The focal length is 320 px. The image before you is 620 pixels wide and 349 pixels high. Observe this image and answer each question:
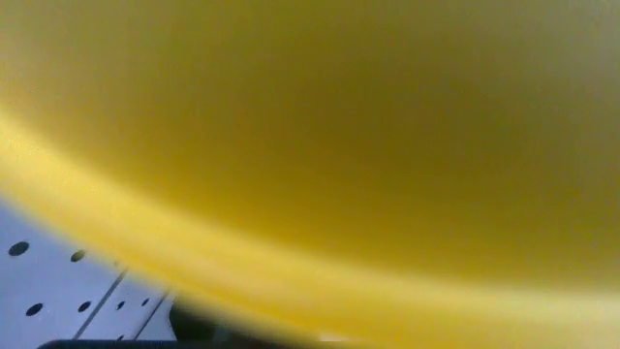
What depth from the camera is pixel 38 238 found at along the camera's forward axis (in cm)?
10.9

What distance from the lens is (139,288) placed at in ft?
0.576
